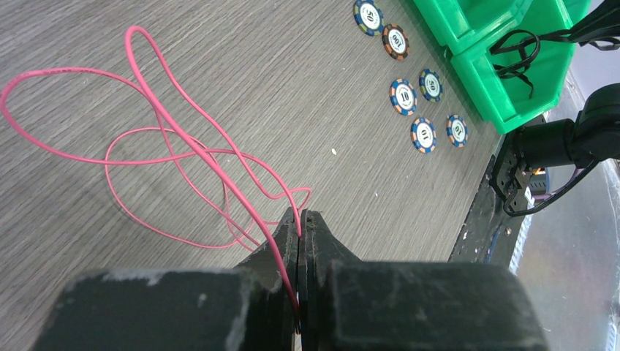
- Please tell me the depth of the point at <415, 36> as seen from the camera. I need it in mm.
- It's about 367 mm away.
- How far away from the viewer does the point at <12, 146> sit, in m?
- It's about 0.165 m away.
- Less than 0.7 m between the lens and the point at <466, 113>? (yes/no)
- yes
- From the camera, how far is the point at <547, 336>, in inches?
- 17.9 in or so.
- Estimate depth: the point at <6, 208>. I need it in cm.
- Estimated at 16.1 cm.
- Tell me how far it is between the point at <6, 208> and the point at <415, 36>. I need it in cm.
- Around 39.1 cm.
